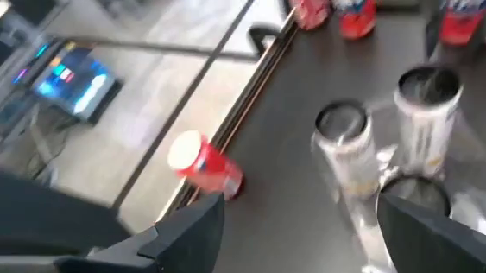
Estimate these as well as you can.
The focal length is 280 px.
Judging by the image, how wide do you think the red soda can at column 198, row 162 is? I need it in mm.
Roughly 59 mm.
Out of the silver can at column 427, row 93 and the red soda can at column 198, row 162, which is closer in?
The silver can, I think.
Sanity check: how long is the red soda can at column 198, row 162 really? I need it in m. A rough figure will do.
0.13 m end to end.
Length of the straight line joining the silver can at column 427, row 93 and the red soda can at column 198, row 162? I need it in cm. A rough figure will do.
Roughly 29 cm.
